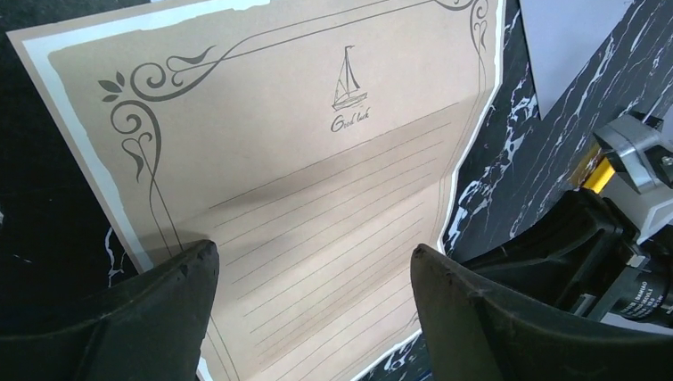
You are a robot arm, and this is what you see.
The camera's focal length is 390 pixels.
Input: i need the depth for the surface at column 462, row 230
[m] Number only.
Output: 0.310
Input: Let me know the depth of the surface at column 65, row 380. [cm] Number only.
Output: 5.8
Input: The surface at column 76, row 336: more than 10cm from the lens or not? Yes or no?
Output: no
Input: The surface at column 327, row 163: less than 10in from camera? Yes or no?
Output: yes
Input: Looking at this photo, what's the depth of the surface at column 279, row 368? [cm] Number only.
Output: 22.6
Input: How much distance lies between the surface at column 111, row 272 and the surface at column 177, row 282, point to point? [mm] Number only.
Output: 36
